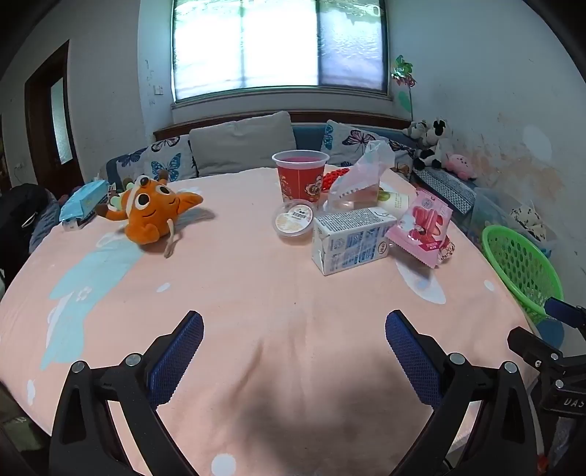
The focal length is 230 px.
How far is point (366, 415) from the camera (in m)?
0.14
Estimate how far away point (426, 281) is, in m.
0.27
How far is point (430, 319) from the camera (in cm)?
21.9
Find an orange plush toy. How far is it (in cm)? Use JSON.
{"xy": [151, 209], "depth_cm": 32.8}
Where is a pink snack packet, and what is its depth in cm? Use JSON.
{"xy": [422, 229], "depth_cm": 26.1}
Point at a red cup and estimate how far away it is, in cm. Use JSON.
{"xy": [300, 169], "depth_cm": 31.6}
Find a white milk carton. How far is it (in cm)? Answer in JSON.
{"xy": [348, 240], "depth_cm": 26.0}
